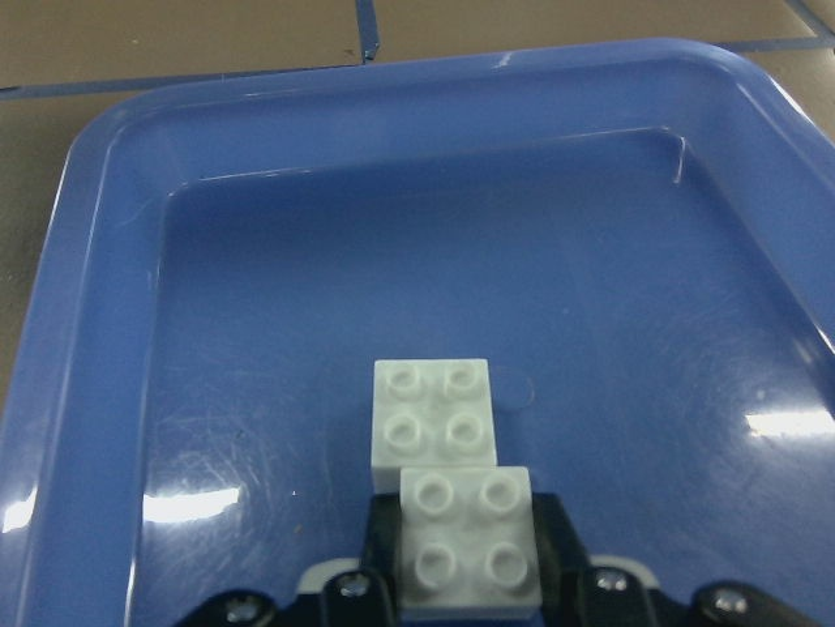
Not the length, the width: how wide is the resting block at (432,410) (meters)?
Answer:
It's about 0.032 metres across.
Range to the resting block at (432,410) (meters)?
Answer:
Its depth is about 0.161 metres.
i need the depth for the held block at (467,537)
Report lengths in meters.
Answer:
0.140 metres from the camera.
